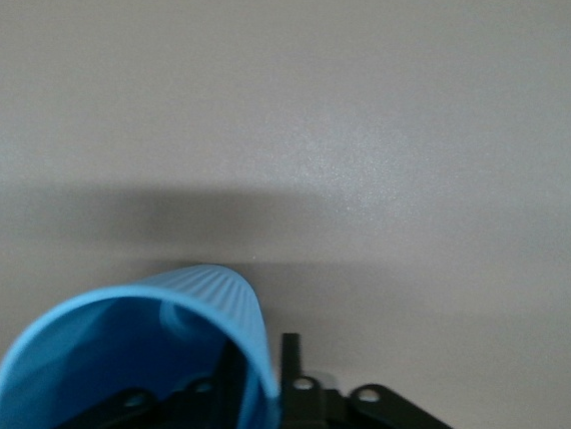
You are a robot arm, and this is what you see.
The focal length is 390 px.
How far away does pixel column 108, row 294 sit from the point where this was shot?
12.3 centimetres.

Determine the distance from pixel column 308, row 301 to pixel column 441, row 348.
8.0 centimetres.

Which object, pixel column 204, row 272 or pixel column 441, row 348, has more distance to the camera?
Pixel column 441, row 348.

